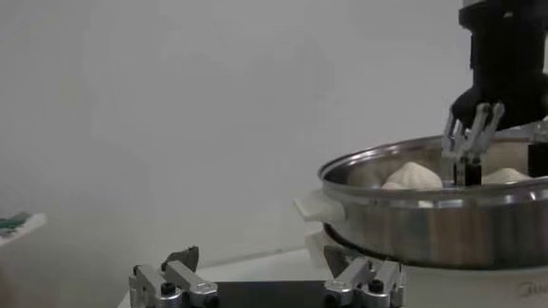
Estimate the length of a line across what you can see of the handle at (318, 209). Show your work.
Real size ≈ 4.0 cm
Opposite edges: (303, 217), (335, 201)
Size in the image = √((335 − 303)² + (217 − 201)²) = 36 px
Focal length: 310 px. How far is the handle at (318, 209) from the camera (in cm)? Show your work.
Depth = focal length × real size ÷ size in the image = 310 × 4.0 ÷ 36 = 34.4 cm
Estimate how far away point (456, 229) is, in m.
0.258
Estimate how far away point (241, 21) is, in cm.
62.3
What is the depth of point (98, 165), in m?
0.681
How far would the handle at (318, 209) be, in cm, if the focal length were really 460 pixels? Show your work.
Depth = focal length × real size ÷ size in the image = 460 × 4.0 ÷ 36 = 51.1 cm
